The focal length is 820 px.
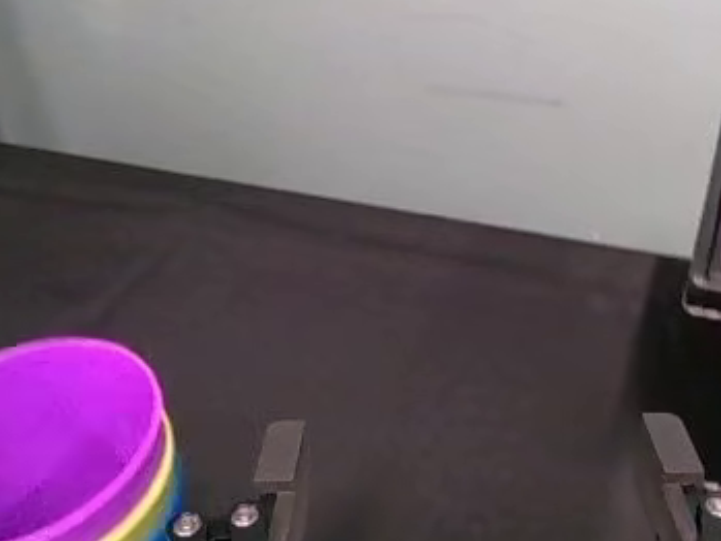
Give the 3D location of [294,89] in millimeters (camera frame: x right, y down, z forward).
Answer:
(-62, -171, 762)

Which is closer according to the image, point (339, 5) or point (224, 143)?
point (339, 5)

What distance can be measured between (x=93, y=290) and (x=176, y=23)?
17.27 inches

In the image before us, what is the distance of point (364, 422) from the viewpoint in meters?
0.331

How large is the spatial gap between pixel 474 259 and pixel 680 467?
0.253 metres

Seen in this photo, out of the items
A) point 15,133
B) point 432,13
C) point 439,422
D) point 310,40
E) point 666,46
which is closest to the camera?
point 439,422

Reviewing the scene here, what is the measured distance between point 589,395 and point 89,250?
0.887 feet

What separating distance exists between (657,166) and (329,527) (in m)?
0.469

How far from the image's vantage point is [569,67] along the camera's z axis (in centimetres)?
63.0

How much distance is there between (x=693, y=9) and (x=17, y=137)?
30.24 inches

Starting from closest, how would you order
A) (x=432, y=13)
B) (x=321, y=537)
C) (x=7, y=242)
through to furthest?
1. (x=321, y=537)
2. (x=7, y=242)
3. (x=432, y=13)

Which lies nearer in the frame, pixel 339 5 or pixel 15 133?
pixel 339 5

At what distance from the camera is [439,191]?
758 mm

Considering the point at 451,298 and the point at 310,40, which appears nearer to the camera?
the point at 451,298

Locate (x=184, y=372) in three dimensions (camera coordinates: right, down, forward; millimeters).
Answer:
(-75, 43, 362)

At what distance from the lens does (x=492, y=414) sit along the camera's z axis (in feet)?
1.075

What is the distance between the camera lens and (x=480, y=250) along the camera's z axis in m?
0.416

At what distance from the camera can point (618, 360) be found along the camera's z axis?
0.346m

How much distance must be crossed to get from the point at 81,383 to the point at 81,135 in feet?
2.518

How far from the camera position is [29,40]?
87.7 centimetres

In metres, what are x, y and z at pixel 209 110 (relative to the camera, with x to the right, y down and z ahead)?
(-0.151, -0.162, 0.823)

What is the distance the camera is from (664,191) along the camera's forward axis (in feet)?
2.159

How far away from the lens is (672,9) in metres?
0.569
